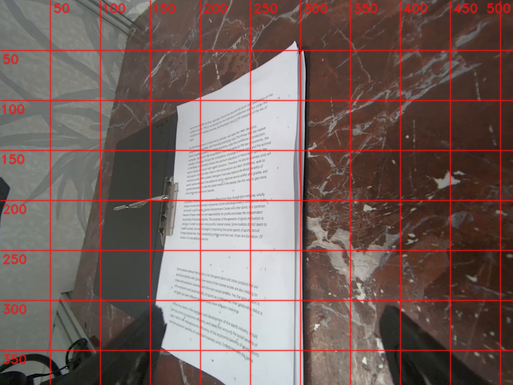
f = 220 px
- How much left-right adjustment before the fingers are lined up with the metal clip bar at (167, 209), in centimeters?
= left: 14.8
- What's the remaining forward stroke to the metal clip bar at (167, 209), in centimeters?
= 22.1
